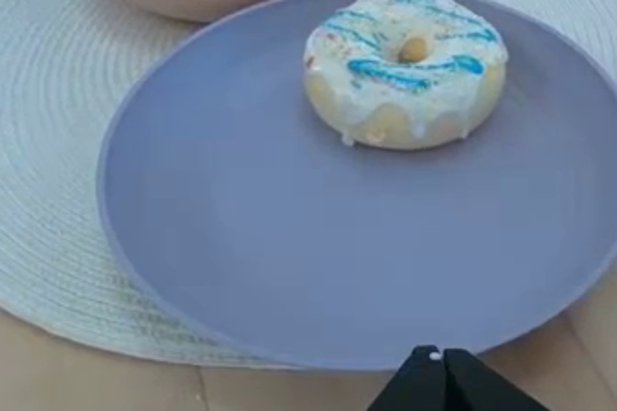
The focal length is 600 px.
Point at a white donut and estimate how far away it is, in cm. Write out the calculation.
Position in the image: (404, 54)
Opposite edges: (305, 69), (504, 69)
Span in pixels = 504 - 305 = 199 px
Real span ≈ 7.7 cm
Depth = focal length × real span / span in pixels = 600 × 7.7 / 199 = 23.2 cm
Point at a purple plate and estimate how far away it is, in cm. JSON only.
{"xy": [331, 254], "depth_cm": 21.1}
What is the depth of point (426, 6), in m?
0.249
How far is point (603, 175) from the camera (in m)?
0.219
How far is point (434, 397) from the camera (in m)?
0.084
